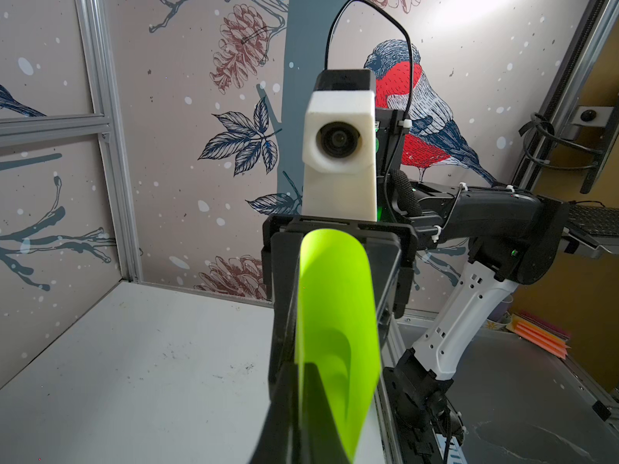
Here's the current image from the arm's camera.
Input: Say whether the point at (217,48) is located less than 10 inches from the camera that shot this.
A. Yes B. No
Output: B
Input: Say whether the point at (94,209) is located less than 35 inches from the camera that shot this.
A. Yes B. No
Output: A
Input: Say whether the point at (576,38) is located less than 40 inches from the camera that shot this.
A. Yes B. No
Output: A
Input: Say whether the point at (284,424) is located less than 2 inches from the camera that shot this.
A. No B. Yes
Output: A
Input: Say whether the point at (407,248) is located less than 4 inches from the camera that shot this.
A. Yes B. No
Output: B
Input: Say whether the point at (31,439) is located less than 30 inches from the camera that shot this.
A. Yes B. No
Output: A
